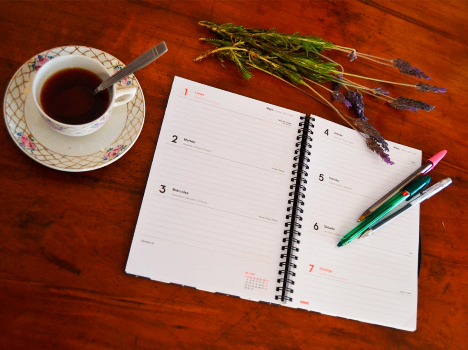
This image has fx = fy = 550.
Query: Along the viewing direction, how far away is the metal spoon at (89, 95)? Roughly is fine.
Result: 0.56m
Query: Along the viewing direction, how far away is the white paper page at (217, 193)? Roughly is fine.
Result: 0.61m
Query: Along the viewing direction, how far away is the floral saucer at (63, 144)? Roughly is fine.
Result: 0.56m
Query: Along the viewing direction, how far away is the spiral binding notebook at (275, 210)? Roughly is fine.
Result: 0.63m
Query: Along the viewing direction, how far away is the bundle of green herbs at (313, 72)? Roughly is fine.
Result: 0.68m
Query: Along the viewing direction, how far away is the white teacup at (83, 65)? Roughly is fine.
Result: 0.55m
